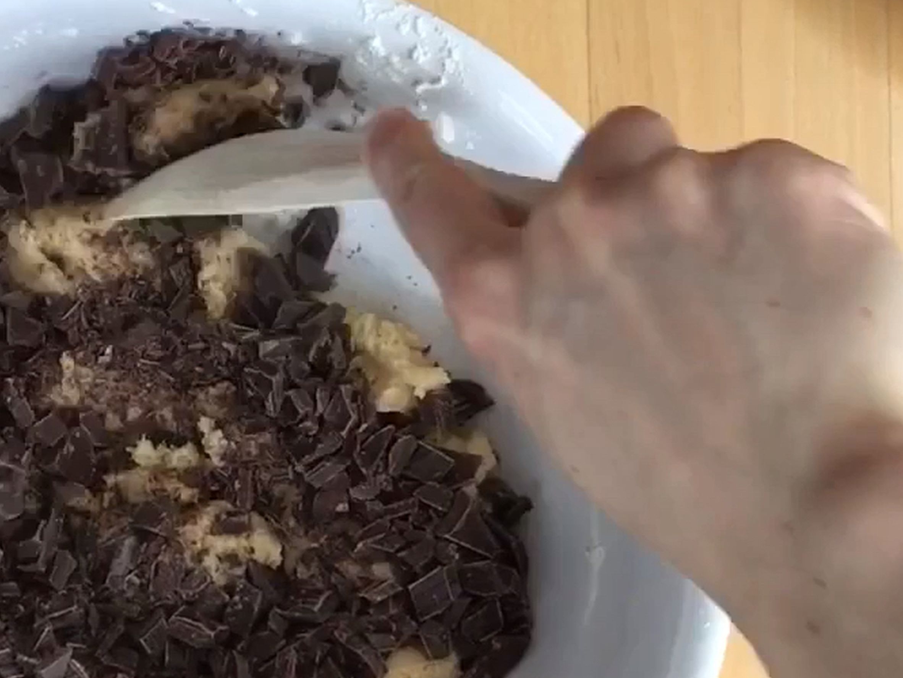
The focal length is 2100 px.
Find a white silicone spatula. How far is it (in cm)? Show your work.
Location: (280, 179)
Opposite edges: (104, 210), (548, 184)
Size in pixels = sqrt((548 - 104)^2 + (210 - 184)^2) = 445 px
Physical size ≈ 9.8 cm
Depth = focal length * physical size / size in pixels = 2100 * 9.8 / 445 = 46.2 cm
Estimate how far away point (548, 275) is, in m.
0.369
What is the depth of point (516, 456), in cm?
52.1
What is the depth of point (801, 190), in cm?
35.1
